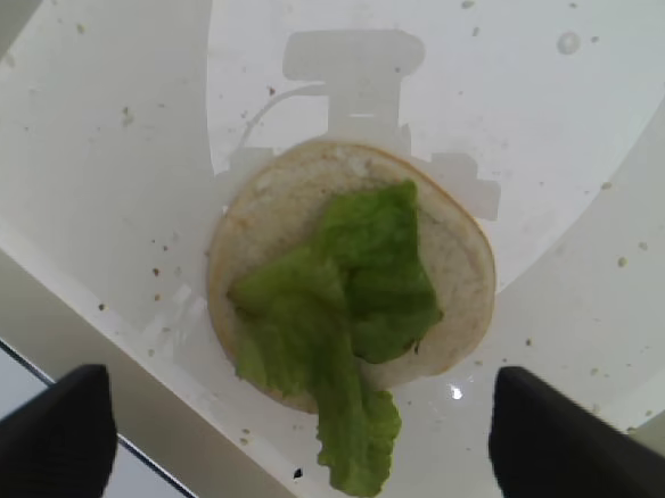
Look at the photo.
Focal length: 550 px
- Where is the tray located at column 97, row 148 left-right relative to the gripper fingers, and how far?
- For the tray located at column 97, row 148: 6.5cm to the left.
- How far must the arm move sideways so the gripper is aligned with the light-green lettuce located at column 334, row 296?
- Should be 0.9cm to the right.
- Going 2cm along the direction the fingers point: short of the light-green lettuce located at column 334, row 296 still?
- yes
